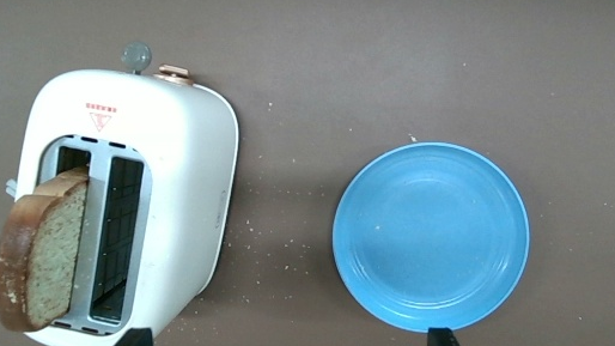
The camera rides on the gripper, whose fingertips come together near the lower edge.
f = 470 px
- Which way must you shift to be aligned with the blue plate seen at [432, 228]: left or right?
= right
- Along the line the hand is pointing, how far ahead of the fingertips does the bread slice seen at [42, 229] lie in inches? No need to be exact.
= 5
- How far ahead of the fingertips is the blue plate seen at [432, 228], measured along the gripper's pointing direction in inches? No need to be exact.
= 13
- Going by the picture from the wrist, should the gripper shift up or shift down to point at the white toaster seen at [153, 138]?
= up
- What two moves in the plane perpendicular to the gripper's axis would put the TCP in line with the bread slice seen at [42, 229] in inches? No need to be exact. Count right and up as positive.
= -7, +0
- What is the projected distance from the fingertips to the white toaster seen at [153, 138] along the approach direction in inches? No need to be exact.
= 7
